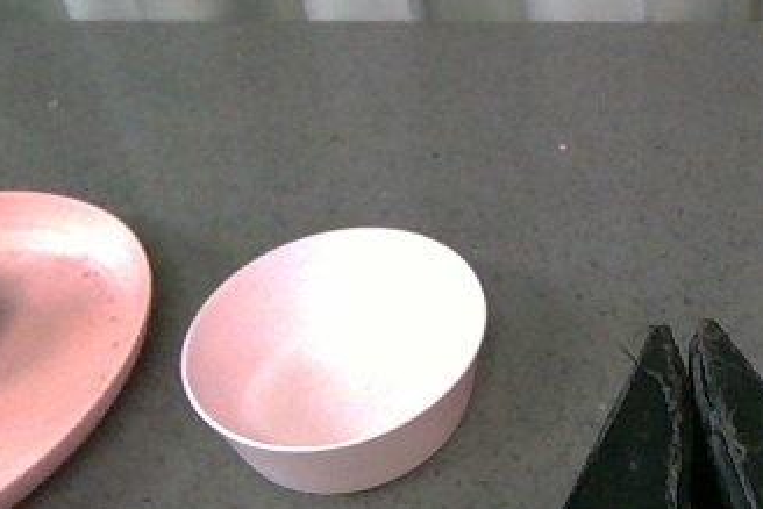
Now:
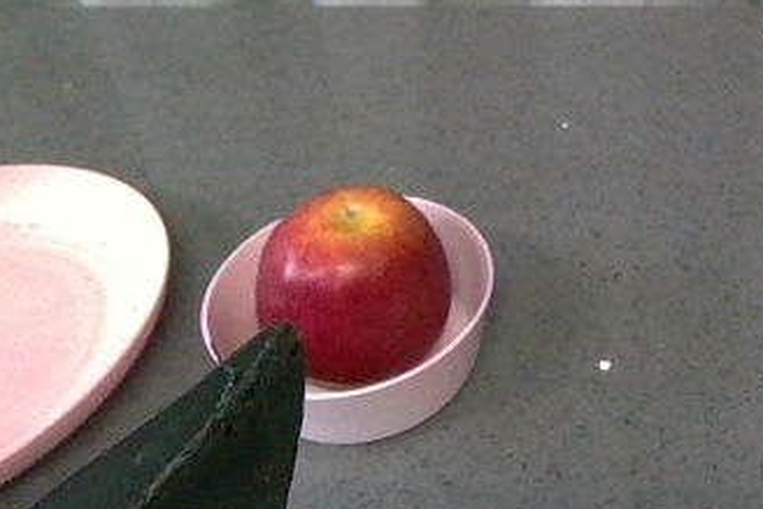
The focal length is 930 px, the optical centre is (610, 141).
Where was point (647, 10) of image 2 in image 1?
[648, 26]
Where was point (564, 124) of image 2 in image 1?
[561, 147]
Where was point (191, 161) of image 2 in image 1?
[178, 185]
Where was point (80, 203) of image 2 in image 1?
[61, 230]
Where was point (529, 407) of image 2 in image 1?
[523, 452]
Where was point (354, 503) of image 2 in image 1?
out of view
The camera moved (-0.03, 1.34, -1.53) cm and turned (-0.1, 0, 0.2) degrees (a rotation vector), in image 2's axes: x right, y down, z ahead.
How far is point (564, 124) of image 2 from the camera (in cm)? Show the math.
Match in image 1: (561, 147)
Lens distortion: small
Corrected for the turn = (561, 147) rotated by (0.1, 0, -0.2) degrees = (561, 146)
Parallax in y = 146 - 124 = 22 px
Pixels from centre = 146 - 141 = 5 px
Depth = (focal length · move down - pixels from centre · move ahead) / parallax = (930 · 1.34 - 5 · (-1.53)) / 22 = (1246.2 - (-7.65)) / 22 = 1253.85 / 22 = 57.0 cm
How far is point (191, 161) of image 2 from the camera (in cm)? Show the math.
Match in image 1: (178, 185)
Lens distortion: small
Corrected for the turn = (178, 185) rotated by (0.1, 0, -0.2) degrees = (178, 185)
Parallax in y = 185 - 161 = 24 px
Pixels from centre = 185 - 141 = 44 px
Depth = (focal length · move down - pixels from centre · move ahead) / parallax = (930 · 1.34 - 44 · (-1.53)) / 24 = (1246.2 - (-67.32)) / 24 = 1313.52 / 24 = 54.7 cm
